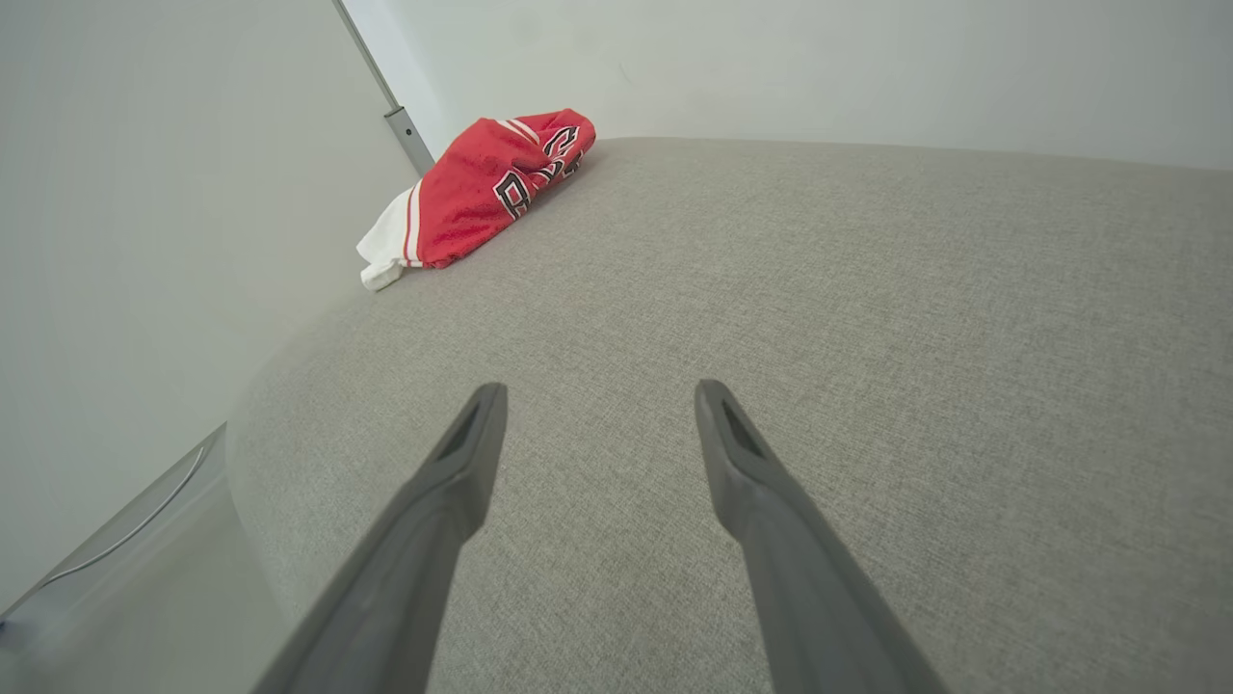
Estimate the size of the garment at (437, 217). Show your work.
Actual size ≈ 25.5 cm
Opposite edges: (361, 281), (569, 110)
Apparent size = √((569 - 361)² + (281 - 110)²) = 269 px
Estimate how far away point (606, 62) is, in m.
0.63
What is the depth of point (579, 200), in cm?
39.2
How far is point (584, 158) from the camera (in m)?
0.47
